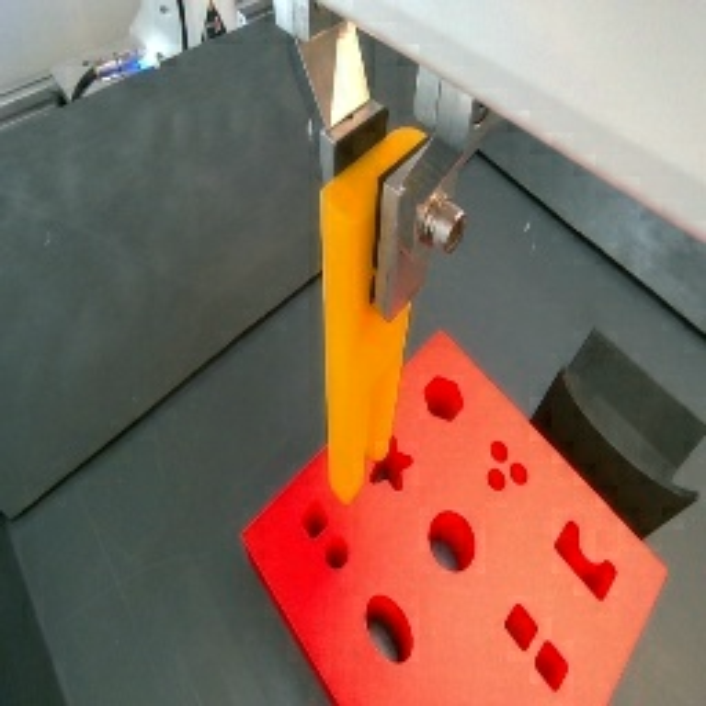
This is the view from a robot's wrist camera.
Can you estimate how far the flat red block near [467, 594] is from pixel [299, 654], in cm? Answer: Approx. 13 cm
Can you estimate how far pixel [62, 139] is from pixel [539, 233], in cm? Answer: Approx. 53 cm
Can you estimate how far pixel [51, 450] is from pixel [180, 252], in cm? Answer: Approx. 17 cm
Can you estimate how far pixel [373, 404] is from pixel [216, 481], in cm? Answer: Approx. 24 cm
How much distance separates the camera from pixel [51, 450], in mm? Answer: Approx. 370 mm
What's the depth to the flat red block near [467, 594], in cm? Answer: Approx. 31 cm
